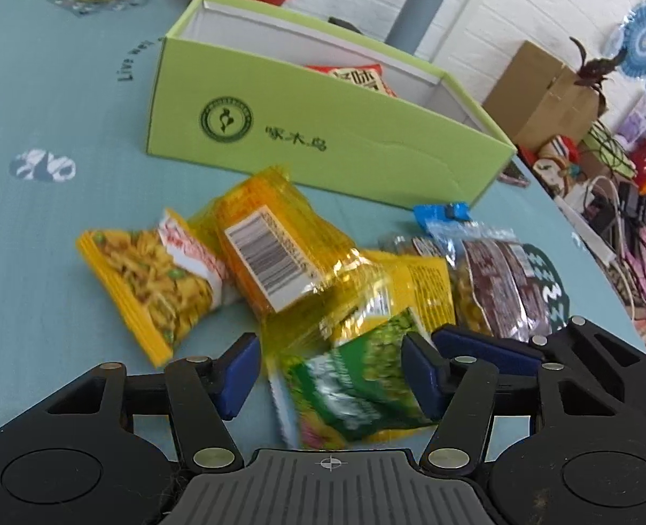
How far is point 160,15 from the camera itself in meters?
0.440

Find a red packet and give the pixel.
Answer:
[360, 77]

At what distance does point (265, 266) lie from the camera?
17.6cm

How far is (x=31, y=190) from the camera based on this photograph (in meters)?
0.197

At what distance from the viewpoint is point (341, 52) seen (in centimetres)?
36.5

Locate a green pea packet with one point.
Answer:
(355, 384)

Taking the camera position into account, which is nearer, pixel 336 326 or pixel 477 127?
pixel 336 326

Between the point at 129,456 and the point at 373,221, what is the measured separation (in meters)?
0.266

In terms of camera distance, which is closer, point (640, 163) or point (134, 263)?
point (134, 263)

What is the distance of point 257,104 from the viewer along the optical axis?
0.240 m

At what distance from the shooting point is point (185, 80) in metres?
0.218

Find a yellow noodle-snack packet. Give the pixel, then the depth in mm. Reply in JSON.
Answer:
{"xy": [152, 283], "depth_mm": 163}

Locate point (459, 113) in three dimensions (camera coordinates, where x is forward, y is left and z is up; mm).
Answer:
(363, -137, 149)

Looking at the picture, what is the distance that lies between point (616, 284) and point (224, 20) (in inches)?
31.56

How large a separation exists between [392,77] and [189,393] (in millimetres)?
400

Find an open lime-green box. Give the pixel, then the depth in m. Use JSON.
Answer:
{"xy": [328, 128], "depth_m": 0.262}

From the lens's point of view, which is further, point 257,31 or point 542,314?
point 257,31

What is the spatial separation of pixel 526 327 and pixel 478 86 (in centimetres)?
84.2

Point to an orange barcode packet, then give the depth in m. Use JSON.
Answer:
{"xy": [269, 251], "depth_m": 0.179}

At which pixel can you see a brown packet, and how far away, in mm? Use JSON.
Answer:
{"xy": [504, 283], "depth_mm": 248}

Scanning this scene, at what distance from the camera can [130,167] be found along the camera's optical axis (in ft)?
0.796

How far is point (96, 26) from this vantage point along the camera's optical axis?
363 mm

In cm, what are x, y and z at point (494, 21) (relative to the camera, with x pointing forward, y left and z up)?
(73.6, -39.4, 55.5)
